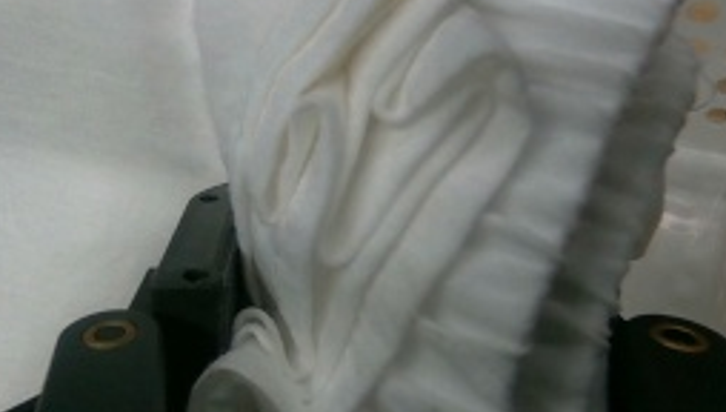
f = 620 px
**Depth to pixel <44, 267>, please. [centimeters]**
~11.3 cm

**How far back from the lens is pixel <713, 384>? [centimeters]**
~6.6 cm

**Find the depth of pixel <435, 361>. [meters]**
~0.064 m

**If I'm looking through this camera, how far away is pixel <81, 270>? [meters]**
~0.112 m

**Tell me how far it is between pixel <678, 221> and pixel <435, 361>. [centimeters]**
~22.9 cm

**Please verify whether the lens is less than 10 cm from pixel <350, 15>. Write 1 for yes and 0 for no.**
1

